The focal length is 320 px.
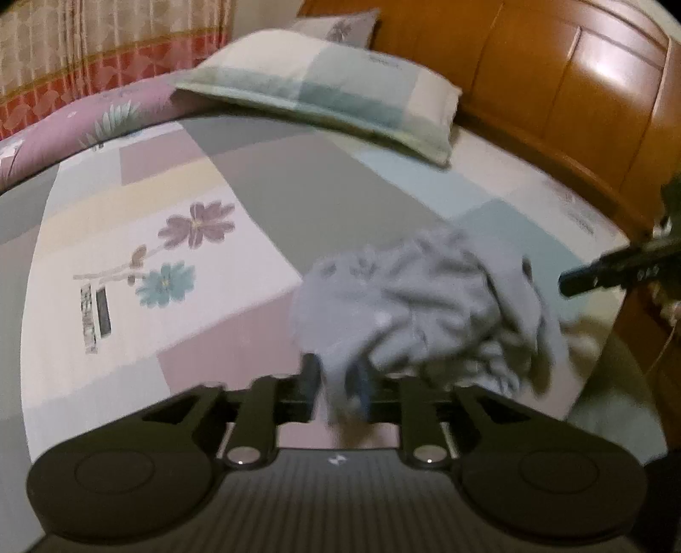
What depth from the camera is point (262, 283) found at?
329 millimetres

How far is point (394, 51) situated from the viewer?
91.4 cm

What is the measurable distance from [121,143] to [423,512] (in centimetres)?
85.7

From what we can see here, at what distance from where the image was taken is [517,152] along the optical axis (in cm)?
72.2

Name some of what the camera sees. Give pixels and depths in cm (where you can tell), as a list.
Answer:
- crumpled light grey garment (417, 298)
- patchwork bed sheet (256, 183): 46.6 cm
- wooden headboard (553, 85): 56.2 cm
- checked pillow (332, 89): 58.6 cm
- curtain (85, 47)
- rolled purple quilt (85, 123)

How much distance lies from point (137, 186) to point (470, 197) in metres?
0.58

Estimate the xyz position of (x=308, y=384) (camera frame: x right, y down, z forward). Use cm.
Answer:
(-1.1, 3.5, 11.0)

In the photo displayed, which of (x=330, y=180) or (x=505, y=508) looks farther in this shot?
(x=330, y=180)

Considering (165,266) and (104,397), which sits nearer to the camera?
(104,397)

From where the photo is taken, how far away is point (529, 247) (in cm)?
42.8

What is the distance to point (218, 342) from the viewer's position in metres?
0.28

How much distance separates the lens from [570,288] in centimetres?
25.4

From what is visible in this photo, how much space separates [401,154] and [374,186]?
16.8 centimetres

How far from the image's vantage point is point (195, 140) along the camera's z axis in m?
0.58

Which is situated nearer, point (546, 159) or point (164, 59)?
point (546, 159)

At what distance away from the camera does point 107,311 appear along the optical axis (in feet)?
0.91

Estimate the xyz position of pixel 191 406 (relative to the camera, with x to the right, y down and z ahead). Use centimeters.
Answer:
(-4.3, 3.5, 8.2)

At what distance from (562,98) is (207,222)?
87.2 cm
